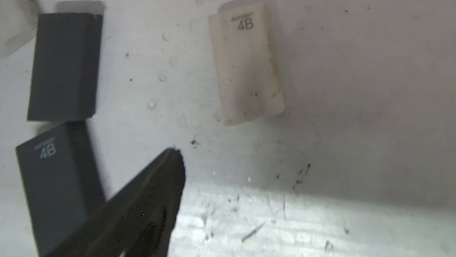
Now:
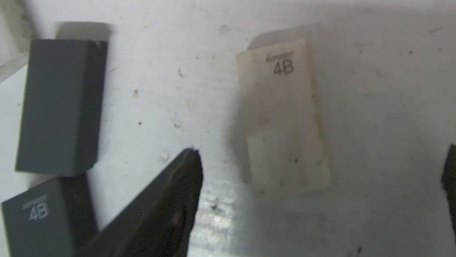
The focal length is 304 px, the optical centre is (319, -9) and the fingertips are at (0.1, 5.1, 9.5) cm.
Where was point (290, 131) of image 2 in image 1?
[251, 72]
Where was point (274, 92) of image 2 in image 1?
[238, 43]
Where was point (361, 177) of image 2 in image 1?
[309, 109]
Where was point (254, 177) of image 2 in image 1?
[223, 110]
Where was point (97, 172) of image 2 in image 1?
[95, 121]
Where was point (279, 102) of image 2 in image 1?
[242, 51]
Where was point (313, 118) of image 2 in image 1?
[269, 62]
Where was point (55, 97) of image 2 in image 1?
[60, 59]
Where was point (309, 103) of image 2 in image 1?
[266, 50]
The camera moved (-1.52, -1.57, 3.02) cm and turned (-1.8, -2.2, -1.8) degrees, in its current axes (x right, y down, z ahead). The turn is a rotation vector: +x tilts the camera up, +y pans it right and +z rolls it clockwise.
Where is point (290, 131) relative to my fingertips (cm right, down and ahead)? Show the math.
In image 1: (251, 72)
Lens distortion: small
Corrected for the turn = (251, 72) rotated by (1.8, 2.2, 1.8) degrees = (261, 59)
Disparity in y = 59 − 131 = -72 px
Pixels from centre = 59 − (-9) = 68 px
Depth = (focal length × move down − pixels from centre × move ahead) ÷ disparity = (304 × (-1.57) − 68 × 3.02) ÷ (-72) = (-477.28 − 205.36) ÷ (-72) = -682.64 ÷ (-72) = 9.5 cm
Right of the camera ≈ -0.9 cm
Down from the camera ≈ 4.1 cm
Offset = (right, down, depth) − fingertips = (-0.9, 4.1, 9.5) − (0.1, 5.1, 9.5) = (-1.0, -1.0, 0.0) cm
Would the fingertips close on that exact spot? yes
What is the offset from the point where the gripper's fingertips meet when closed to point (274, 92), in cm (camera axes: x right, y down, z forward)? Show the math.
In image 1: (238, 43)
Lens distortion: small
Corrected for the turn = (238, 43) rotated by (1.8, 2.2, 1.8) degrees = (249, 30)
Disparity in y = 30 − 92 = -62 px
Pixels from centre = 30 − (-9) = 39 px
Depth = (focal length × move down − pixels from centre × move ahead) ÷ disparity = (304 × (-1.57) − 39 × 3.02) ÷ (-62) = (-477.28 − 117.78) ÷ (-62) = -595.06 ÷ (-62) = 9.6 cm
Right of the camera ≈ -1.4 cm
Down from the camera ≈ 3.0 cm
Offset = (right, down, depth) − fingertips = (-1.4, 3.0, 9.6) − (0.1, 5.1, 9.5) = (-1.5, -2.1, 0.1) cm
Would the fingertips close on that exact spot? no
